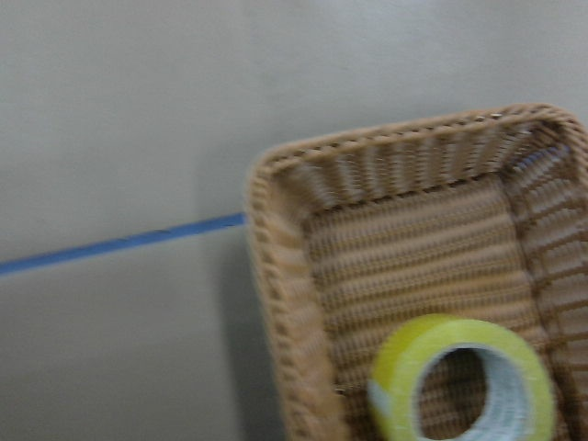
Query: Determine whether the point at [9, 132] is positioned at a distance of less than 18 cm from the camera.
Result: Nope.
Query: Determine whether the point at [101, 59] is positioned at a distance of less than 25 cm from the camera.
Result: Nope.
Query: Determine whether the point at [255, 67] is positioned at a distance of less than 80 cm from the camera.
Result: Yep.
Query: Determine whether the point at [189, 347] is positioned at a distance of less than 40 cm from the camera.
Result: Yep.
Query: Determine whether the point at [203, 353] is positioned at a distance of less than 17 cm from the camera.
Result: Nope.
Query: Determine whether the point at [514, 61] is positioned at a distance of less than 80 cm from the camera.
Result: Yep.
